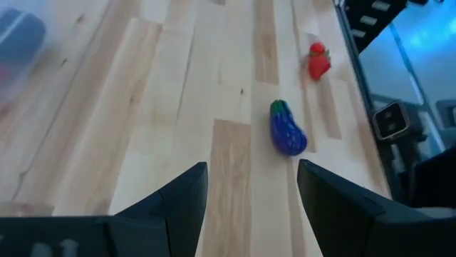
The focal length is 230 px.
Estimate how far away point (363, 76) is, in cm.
39.4
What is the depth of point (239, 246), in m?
0.220
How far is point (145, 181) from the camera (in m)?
0.227
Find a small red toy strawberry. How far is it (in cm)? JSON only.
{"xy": [320, 59], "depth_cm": 34.4}
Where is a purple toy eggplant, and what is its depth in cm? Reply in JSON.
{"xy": [287, 134], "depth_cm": 25.9}
